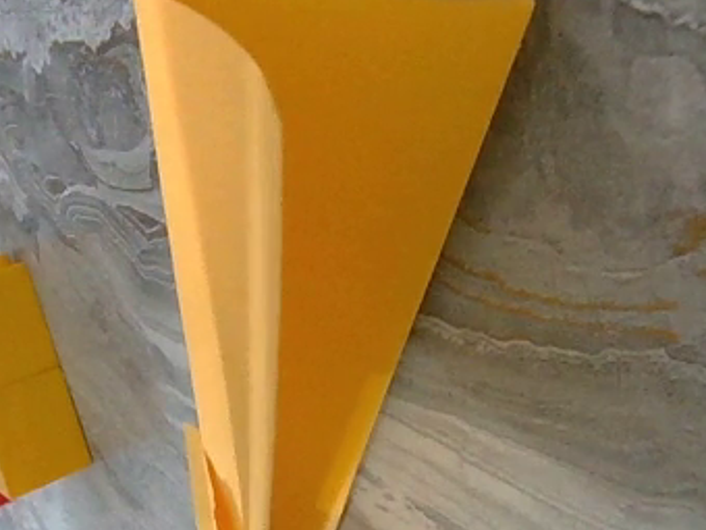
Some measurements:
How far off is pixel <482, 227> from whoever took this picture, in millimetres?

112mm

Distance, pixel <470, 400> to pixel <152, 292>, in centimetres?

10.2cm

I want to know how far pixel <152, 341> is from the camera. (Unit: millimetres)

208mm

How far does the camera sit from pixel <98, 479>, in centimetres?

28.3cm

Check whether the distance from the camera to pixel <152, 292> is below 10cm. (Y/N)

N

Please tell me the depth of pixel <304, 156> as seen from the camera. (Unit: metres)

0.093m

